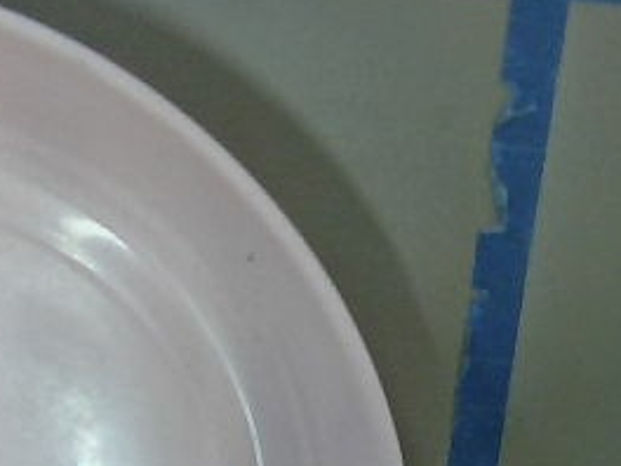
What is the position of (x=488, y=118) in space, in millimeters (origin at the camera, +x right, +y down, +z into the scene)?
(32, -20, 198)

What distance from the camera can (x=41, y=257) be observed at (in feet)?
0.687

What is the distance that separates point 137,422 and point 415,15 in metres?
0.093

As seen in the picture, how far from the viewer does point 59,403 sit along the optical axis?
8.45 inches

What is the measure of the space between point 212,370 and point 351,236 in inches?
1.47

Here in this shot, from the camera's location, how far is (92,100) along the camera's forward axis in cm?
19.0

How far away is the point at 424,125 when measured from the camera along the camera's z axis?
200 mm

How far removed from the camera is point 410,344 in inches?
8.17

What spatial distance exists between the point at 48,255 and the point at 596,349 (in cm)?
10.5

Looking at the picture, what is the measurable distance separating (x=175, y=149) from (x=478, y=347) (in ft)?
0.221

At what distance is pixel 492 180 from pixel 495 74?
19mm

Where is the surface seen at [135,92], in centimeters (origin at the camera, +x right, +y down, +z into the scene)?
(-2.8, -2.2, 18.3)

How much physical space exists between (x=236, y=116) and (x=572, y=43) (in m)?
0.061

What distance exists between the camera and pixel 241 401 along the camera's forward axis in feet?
0.689

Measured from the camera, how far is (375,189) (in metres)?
0.203

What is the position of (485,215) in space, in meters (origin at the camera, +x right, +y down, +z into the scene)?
(0.032, -0.003, 0.201)

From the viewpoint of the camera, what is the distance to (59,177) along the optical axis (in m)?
0.204

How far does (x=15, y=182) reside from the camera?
206mm
